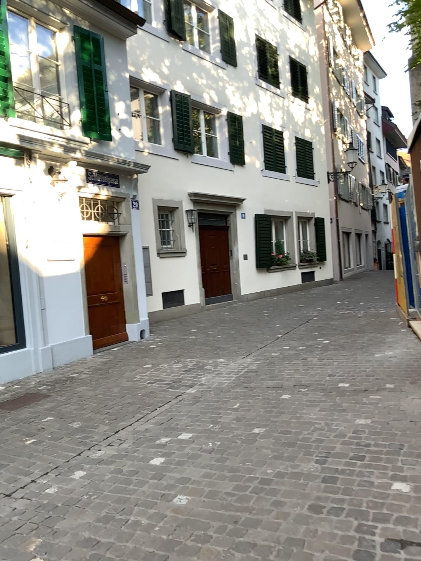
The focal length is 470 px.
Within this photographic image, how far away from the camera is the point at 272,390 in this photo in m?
4.55

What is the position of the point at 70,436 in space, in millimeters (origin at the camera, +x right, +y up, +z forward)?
(-1149, -1334, 3852)

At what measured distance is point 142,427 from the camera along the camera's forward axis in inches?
153

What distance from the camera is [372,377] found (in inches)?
181

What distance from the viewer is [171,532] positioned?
232 centimetres

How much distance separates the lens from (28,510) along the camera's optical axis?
269cm

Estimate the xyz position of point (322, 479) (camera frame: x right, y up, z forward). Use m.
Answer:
(0.65, -1.18, 2.69)

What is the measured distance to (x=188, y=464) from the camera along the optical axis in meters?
3.09

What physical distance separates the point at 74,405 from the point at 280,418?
7.06 ft

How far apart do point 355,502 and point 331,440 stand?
0.81 meters

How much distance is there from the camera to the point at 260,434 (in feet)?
11.4

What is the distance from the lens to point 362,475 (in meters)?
2.68

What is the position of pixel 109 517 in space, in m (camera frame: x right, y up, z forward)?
(-0.54, -1.31, 2.52)

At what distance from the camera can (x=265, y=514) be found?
2395mm
